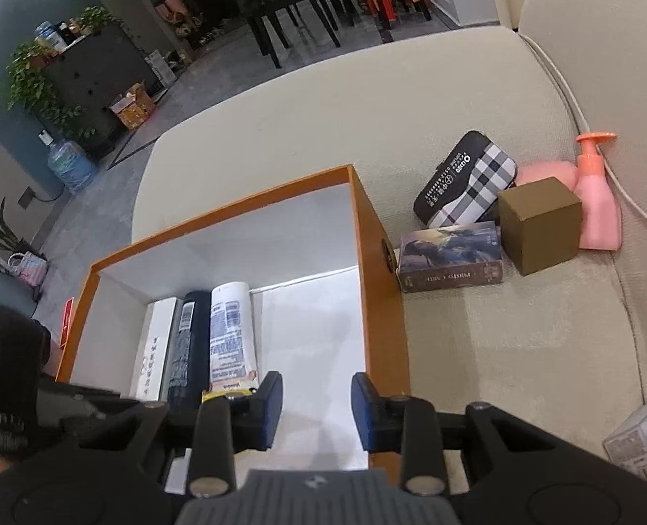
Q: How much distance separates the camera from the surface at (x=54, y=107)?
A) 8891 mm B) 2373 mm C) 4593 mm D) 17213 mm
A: B) 2373 mm
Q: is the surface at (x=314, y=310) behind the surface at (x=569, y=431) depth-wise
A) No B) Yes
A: B) Yes
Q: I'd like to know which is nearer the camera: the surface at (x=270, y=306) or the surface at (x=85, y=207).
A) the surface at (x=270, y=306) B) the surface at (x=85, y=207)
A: A) the surface at (x=270, y=306)
